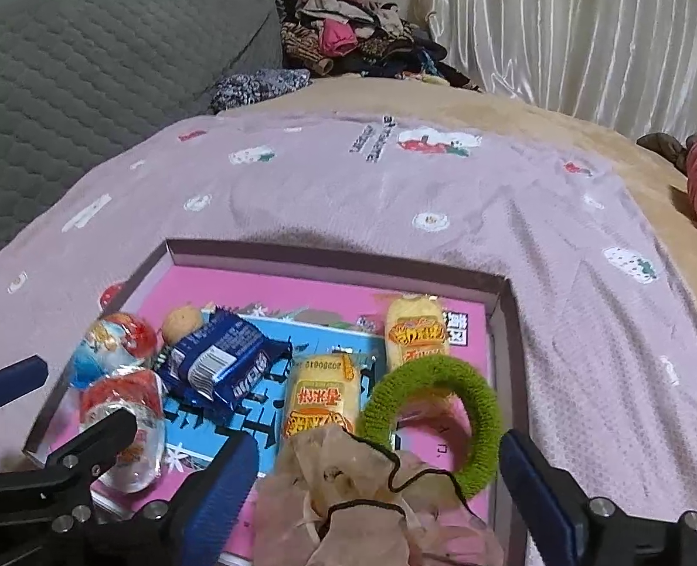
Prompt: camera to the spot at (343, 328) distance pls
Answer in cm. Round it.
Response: Maybe 26 cm.

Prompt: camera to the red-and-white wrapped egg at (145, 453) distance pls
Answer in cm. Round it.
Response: Maybe 15 cm.

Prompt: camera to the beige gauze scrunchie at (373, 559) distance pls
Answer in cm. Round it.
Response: Maybe 9 cm.

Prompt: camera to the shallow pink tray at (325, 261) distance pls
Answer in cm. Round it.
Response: Maybe 29 cm.

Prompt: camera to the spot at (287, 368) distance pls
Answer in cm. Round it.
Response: Maybe 23 cm.

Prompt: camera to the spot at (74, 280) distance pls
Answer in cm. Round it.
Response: Maybe 31 cm.

